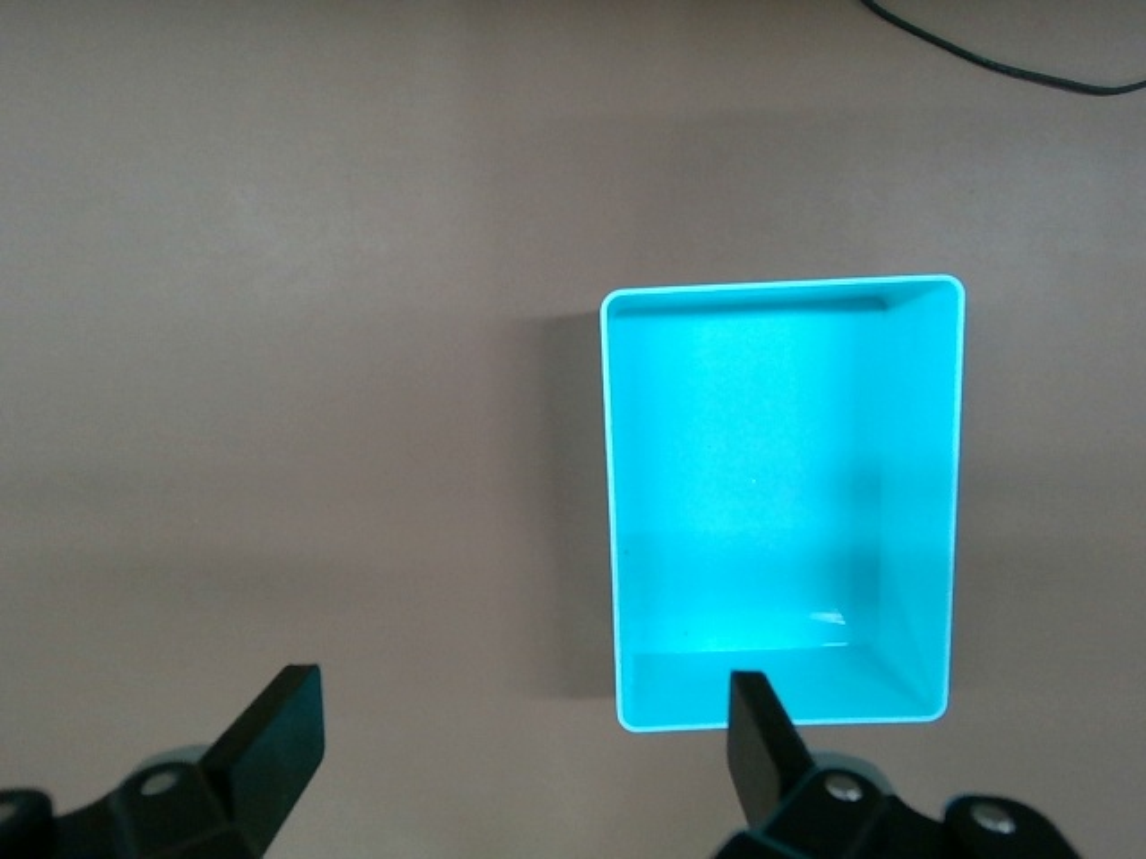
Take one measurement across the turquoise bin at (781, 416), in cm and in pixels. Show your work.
Actual size ~ 25.8 cm
Edges: (611, 509), (955, 497)
Apparent size = sqrt((955 - 611)**2 + (509 - 497)**2) = 344 px
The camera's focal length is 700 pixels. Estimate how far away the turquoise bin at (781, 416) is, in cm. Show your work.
Depth = focal length * actual size / apparent size = 700 * 25.8 / 344 = 52.5 cm
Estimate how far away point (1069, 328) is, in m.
0.556
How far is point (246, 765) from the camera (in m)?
0.115
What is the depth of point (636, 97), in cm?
53.5
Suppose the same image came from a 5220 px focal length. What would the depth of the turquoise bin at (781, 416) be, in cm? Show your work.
Depth = focal length * actual size / apparent size = 5220 * 25.8 / 344 = 391.5 cm
